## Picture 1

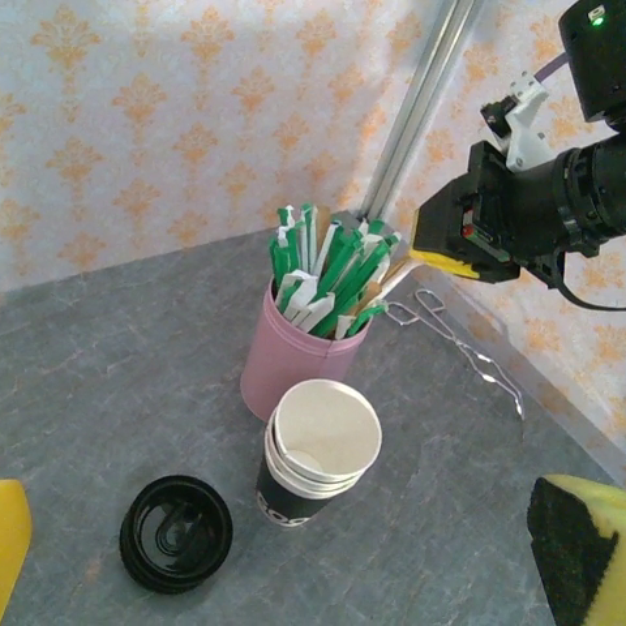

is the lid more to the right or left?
Left.
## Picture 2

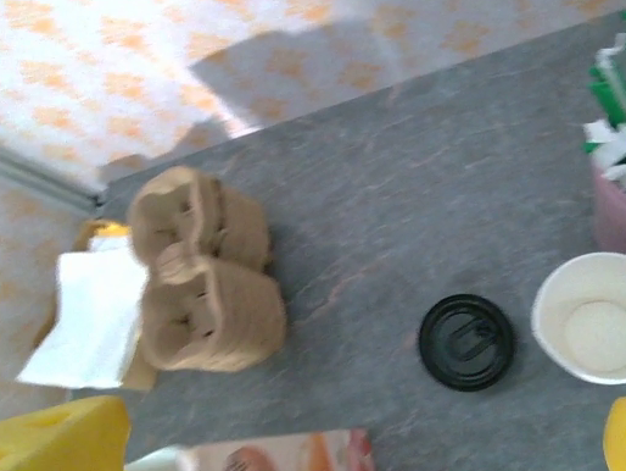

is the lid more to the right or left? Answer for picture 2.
Right.
